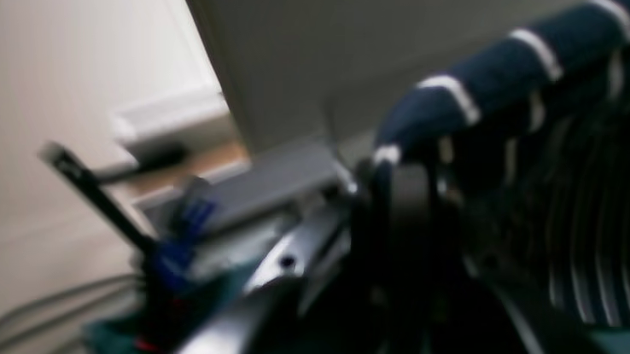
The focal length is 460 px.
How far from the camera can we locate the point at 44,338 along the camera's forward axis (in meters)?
0.52

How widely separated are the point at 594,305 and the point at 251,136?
426 millimetres

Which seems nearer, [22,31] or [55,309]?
[55,309]

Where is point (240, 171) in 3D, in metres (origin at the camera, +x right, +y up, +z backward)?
(-0.083, 0.004, -0.573)

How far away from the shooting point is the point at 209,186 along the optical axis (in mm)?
564

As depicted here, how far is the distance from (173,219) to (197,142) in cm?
15.3

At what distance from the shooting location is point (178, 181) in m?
0.60

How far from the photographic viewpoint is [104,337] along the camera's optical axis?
0.50 m

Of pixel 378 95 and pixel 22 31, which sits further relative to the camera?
pixel 22 31

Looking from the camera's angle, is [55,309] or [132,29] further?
[132,29]

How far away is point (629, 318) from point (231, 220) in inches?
17.01

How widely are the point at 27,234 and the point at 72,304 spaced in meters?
0.13

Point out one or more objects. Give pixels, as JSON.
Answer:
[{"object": "t-shirt", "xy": [615, 27]}]

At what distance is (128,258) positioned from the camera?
56.3cm

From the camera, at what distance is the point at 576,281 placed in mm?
427

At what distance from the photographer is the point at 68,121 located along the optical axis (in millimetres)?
729

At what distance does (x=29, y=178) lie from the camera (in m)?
0.67

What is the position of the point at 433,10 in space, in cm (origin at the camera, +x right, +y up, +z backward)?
(13.2, 18.2, -51.7)
